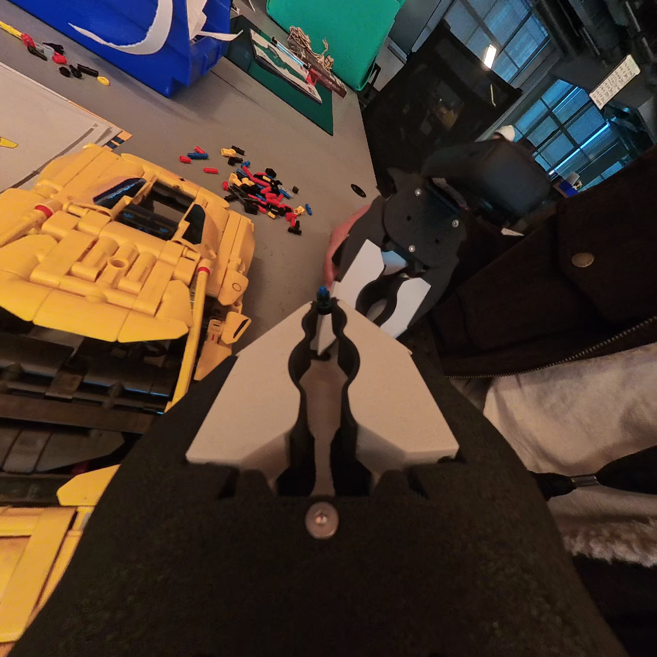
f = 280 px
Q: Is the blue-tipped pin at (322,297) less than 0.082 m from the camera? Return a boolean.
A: false
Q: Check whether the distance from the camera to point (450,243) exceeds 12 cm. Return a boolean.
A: true
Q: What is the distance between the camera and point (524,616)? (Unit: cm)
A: around 4.0 cm
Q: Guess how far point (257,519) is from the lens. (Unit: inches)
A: around 2.0 in
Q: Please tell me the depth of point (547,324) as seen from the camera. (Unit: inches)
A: around 10.2 in
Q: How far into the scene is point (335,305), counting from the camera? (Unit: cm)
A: around 12.7 cm
